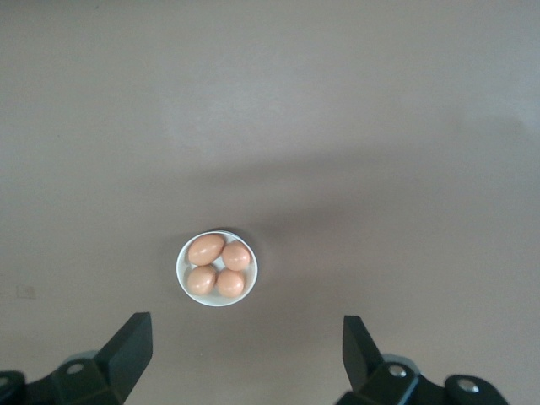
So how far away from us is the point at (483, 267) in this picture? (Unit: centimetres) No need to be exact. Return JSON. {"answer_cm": 55}
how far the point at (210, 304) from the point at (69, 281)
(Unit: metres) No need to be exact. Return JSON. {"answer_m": 0.24}
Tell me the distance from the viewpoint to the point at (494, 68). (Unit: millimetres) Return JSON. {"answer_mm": 490}
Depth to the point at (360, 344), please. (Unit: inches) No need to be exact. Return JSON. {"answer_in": 5}
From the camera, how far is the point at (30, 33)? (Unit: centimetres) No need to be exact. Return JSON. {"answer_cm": 45}
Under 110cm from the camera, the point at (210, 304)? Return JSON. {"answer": true}
